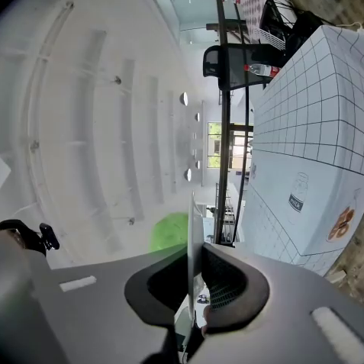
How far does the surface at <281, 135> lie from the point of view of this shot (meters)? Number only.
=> 0.411
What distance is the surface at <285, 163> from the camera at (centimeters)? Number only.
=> 38.9
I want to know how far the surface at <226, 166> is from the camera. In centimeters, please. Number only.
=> 105.0
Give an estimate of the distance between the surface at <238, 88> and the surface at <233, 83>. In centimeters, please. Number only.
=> 5.0
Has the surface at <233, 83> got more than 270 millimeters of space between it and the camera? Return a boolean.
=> true
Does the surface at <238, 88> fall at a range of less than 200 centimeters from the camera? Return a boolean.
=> true
